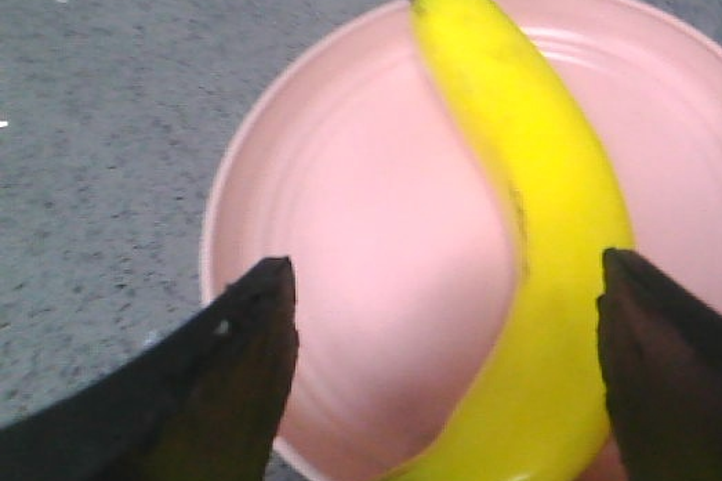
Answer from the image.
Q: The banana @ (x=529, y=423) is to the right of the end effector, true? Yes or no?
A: Yes.
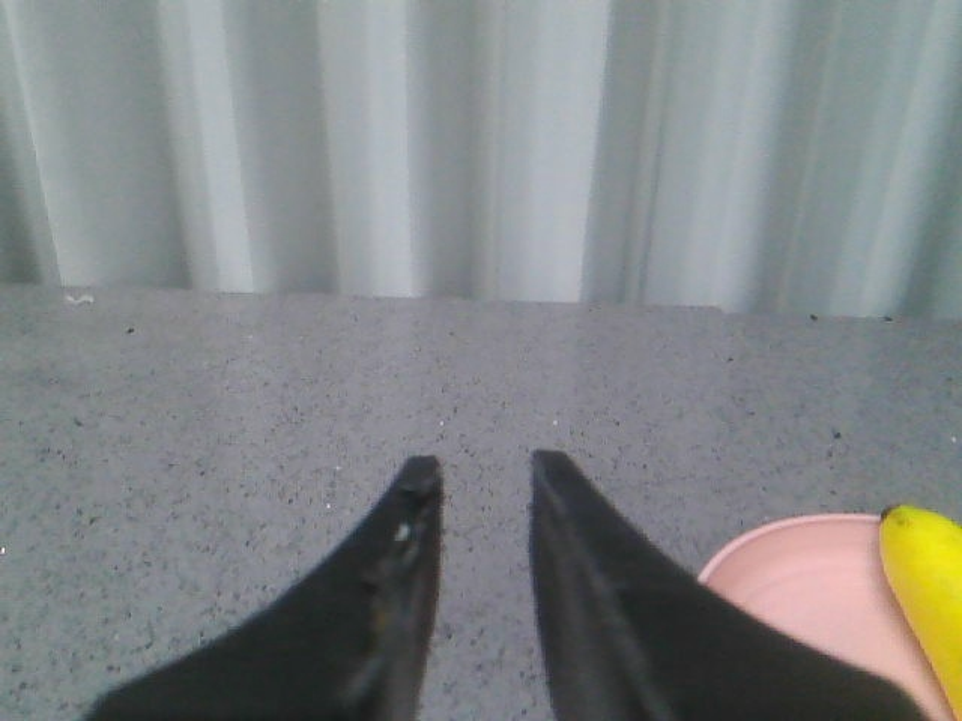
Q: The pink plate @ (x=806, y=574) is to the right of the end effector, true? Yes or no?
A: Yes.
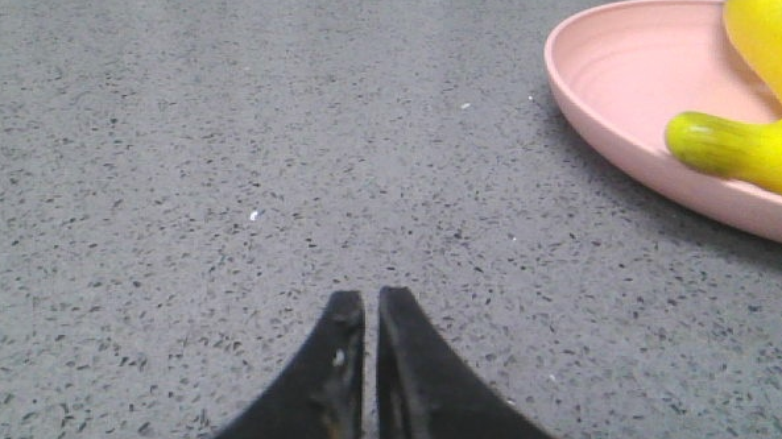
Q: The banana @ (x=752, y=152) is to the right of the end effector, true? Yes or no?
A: Yes.
